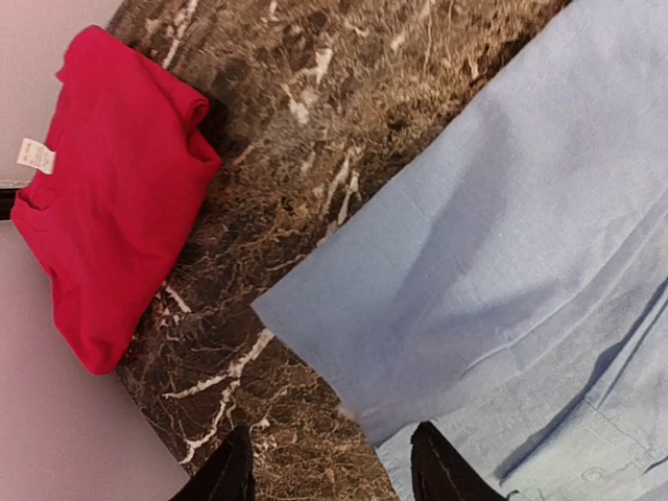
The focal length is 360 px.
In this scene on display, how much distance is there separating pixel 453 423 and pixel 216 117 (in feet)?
0.703

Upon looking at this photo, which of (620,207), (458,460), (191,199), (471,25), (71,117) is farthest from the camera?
(71,117)

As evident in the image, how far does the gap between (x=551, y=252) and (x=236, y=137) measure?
17.5 cm

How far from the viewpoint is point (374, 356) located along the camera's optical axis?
0.167m

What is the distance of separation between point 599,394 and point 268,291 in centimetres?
17.1

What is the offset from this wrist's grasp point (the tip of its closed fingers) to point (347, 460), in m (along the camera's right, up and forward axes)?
(0.011, -0.073, 0.100)

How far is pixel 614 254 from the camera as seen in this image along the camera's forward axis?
0.118 m

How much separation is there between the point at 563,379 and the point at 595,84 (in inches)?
5.19

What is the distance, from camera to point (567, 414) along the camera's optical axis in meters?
0.126

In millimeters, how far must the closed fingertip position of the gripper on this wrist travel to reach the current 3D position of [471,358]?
83

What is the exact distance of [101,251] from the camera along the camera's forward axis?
0.219m

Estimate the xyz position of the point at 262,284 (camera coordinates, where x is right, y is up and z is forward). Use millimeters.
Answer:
(-35, -18, 201)

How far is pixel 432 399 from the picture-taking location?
156 millimetres

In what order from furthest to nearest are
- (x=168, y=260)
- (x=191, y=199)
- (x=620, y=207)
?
(x=168, y=260) → (x=191, y=199) → (x=620, y=207)

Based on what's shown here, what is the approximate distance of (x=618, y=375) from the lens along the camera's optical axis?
116 mm

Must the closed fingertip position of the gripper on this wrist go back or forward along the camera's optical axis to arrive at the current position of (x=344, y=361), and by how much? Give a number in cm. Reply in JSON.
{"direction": "forward", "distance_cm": 8.0}

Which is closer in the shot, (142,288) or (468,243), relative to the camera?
(468,243)

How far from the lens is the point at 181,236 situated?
0.674 ft

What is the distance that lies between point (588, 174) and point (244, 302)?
191 millimetres

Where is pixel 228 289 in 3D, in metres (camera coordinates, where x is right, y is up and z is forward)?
(-0.059, -0.023, 0.211)

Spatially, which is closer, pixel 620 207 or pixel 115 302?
pixel 620 207

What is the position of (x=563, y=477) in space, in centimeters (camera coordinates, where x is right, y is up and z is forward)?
(12.0, -11.3, 12.7)

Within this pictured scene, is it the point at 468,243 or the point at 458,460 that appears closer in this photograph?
the point at 458,460

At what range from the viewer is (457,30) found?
0.142 metres

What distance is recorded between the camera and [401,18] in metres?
0.152

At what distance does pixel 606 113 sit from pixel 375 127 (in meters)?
0.111

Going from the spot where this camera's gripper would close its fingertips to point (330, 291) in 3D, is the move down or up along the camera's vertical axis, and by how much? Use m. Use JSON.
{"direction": "up", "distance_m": 0.035}
